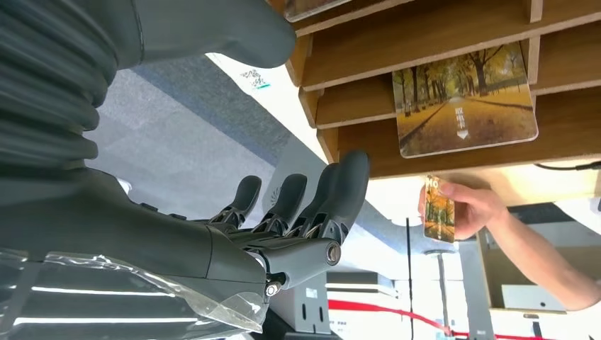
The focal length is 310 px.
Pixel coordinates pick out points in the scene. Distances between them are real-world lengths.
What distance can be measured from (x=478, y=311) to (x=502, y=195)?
9.330 ft

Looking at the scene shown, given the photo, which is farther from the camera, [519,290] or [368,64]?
[519,290]

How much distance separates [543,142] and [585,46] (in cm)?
4.1

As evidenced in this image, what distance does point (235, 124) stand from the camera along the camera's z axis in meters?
1.716

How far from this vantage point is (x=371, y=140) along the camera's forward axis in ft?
0.590

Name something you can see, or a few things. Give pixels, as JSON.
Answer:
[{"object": "room key", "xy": [439, 210]}]

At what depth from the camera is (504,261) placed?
217.3 cm

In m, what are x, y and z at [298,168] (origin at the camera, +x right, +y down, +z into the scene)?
(-0.004, -0.019, 1.244)

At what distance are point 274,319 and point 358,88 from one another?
36.63 inches

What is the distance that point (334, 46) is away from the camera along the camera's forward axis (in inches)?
6.14

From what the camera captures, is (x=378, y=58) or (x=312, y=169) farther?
(x=312, y=169)

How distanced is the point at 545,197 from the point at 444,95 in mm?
456

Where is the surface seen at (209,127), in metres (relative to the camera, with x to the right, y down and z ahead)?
(-0.524, -0.266, 1.770)

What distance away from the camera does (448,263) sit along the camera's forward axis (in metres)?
3.739

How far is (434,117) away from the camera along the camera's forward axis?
0.459 ft

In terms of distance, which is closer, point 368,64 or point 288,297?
point 368,64

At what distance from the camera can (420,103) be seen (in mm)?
144

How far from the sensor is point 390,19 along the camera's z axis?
0.147 metres
